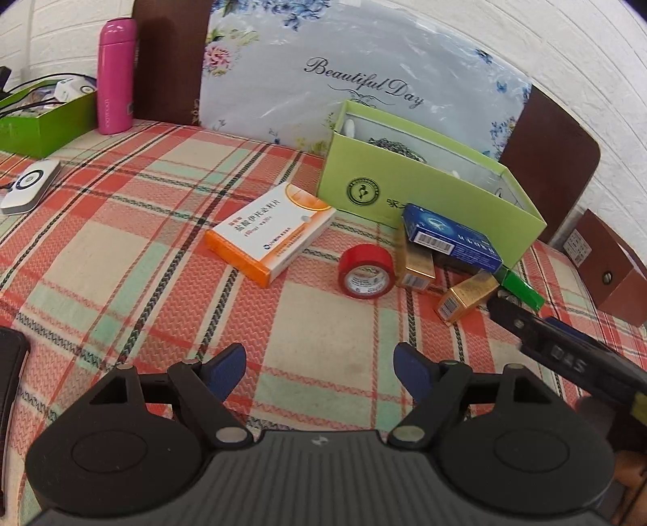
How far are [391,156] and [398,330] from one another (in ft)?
0.54

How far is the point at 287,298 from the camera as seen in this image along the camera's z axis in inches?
9.21

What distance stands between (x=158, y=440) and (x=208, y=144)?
0.40 metres

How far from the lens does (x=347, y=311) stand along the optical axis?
0.785ft

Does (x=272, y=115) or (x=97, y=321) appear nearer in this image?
(x=97, y=321)

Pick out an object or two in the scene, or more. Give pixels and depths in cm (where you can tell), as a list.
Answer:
- pink bottle [116, 77]: 30.2 cm
- darker green box [44, 117]
- red tape [365, 270]: 23.4 cm

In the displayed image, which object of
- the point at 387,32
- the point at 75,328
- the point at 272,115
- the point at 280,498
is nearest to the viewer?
the point at 280,498

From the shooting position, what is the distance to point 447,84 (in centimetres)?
33.4

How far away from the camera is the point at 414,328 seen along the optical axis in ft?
0.79

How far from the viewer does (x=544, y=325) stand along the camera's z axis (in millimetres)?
145

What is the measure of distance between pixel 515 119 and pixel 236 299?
1.516 feet

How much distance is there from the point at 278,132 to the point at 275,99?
0.182ft

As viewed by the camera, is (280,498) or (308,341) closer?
(280,498)

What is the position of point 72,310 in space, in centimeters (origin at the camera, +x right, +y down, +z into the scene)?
(-18.3, 2.8, 16.7)

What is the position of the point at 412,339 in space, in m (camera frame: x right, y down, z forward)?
(0.077, 0.054, 0.235)

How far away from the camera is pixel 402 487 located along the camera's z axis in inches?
1.71

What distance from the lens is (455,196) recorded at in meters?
0.29

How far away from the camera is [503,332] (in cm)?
27.1
